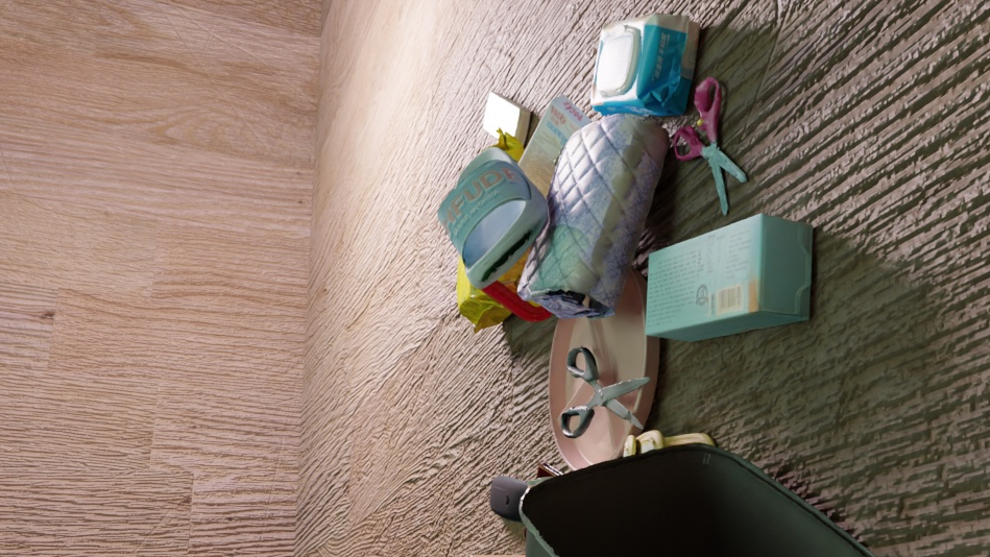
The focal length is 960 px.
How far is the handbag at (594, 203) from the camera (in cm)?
93.9
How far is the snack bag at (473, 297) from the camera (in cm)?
125.8
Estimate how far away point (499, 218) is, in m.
0.95
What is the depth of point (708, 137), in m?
0.85
